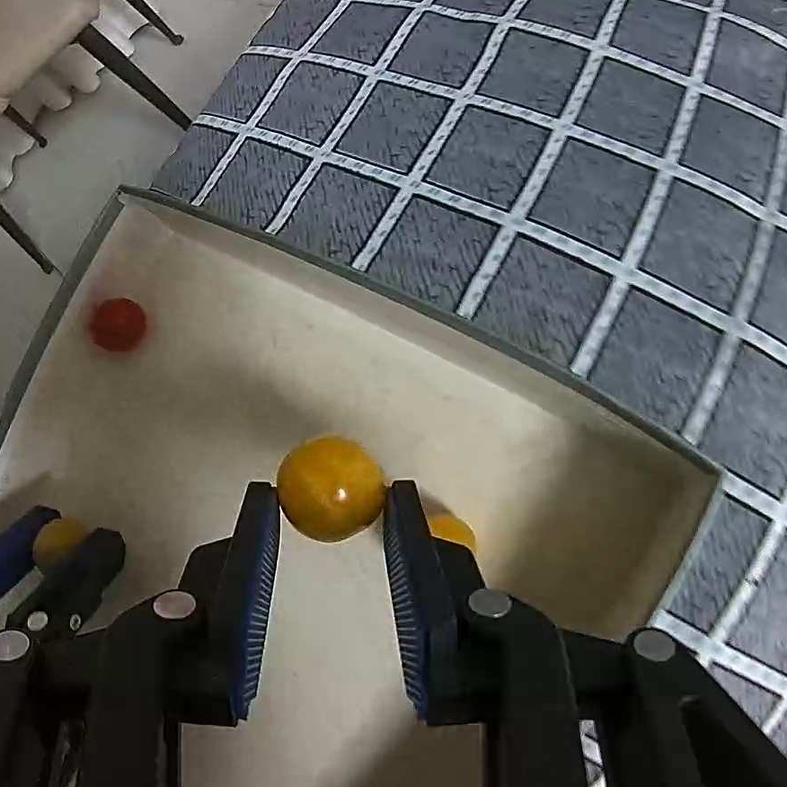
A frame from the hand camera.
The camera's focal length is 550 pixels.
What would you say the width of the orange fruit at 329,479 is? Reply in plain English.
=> The orange fruit at 329,479: about 22 mm.
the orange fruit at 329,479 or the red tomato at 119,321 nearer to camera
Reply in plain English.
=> Pretty sure it's the orange fruit.
